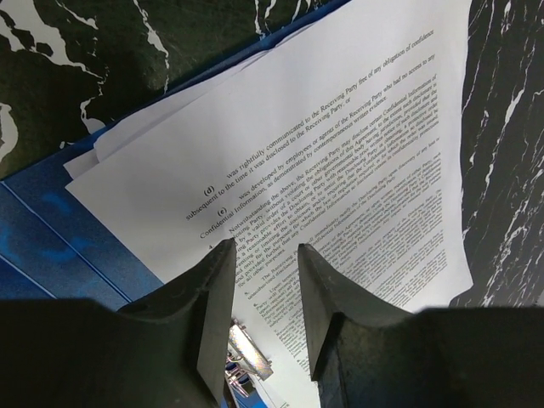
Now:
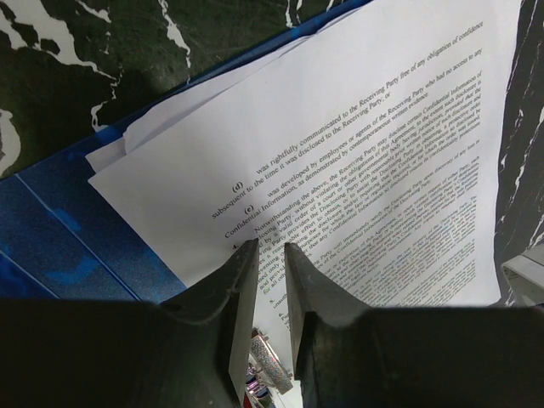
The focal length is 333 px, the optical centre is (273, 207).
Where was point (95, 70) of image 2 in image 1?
[84, 70]
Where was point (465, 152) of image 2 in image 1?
[426, 149]
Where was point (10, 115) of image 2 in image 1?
[9, 108]
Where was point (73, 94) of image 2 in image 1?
[65, 91]
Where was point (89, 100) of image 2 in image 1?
[79, 96]
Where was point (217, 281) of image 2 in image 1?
on the gripper
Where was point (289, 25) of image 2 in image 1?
[258, 31]
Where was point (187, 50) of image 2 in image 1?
[166, 53]
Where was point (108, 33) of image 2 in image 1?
[95, 38]
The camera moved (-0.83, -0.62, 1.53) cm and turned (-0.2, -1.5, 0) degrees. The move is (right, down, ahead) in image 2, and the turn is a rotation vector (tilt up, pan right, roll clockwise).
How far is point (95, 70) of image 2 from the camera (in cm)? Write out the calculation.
In image 1: (84, 70)
Lens distortion: small
With the camera's turn undone = (84, 70) rotated by (0.2, 1.5, 0) degrees = (95, 71)
Disparity in y = 71 - 70 = 1 px, too small to triangulate
Depth by eye ≈ 9.2 cm
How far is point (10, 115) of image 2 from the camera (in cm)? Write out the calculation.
In image 1: (9, 108)
Lens distortion: small
With the camera's turn undone = (9, 108) rotated by (0.2, 1.5, 0) degrees = (23, 109)
Disparity in x = 23 - 10 = 13 px
Pixels from centre = 23 - 273 = -250 px
Depth = (focal length · move right - pixels from centre · move ahead) / disparity = (333 · (-0.83) - (-250) · 1.53) / 13 = (-276.39 - (-382.5)) / 13 = 106.11 / 13 = 8.2 cm
